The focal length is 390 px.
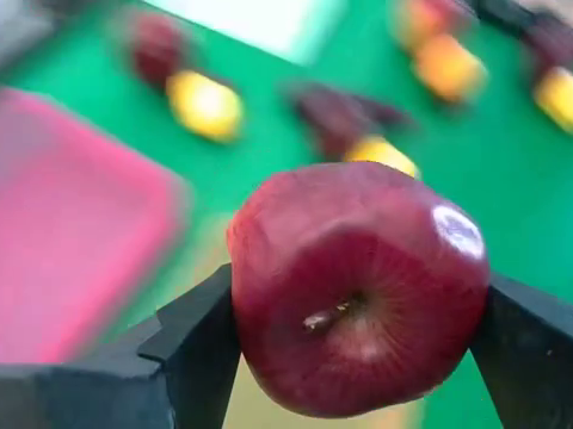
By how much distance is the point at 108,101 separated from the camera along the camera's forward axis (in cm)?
45.0

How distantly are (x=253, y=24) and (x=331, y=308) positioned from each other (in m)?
0.539

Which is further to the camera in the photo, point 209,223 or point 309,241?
point 209,223

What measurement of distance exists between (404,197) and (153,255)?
1.058 feet

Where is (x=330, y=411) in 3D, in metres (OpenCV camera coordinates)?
(0.010, 0.044, 0.084)

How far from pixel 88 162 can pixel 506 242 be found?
461 mm

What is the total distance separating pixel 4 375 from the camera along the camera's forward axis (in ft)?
0.117

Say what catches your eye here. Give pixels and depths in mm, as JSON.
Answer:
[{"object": "dark red apple", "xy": [357, 286], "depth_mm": 77}]

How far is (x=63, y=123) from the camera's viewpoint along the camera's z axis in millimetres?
382

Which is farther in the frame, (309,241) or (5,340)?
(5,340)

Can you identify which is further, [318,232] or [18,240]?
[18,240]

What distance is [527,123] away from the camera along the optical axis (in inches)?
20.17

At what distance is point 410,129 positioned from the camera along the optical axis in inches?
18.96

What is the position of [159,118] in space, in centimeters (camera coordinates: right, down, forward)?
(-14.3, -10.9, 44.7)

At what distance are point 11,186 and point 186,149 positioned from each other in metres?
0.168

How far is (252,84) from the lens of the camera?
0.487 metres

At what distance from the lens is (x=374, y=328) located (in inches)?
3.15

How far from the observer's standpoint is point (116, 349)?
0.063 m
